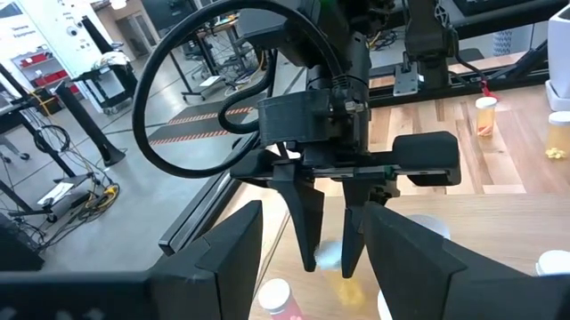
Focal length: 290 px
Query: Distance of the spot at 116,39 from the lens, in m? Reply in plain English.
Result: The camera is separated from the spot at 116,39 by 4.767 meters.
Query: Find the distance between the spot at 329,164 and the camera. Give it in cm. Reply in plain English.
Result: From the viewpoint of this photo, the spot at 329,164 is 22.5 centimeters away.
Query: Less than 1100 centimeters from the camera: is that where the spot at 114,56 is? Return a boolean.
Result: true
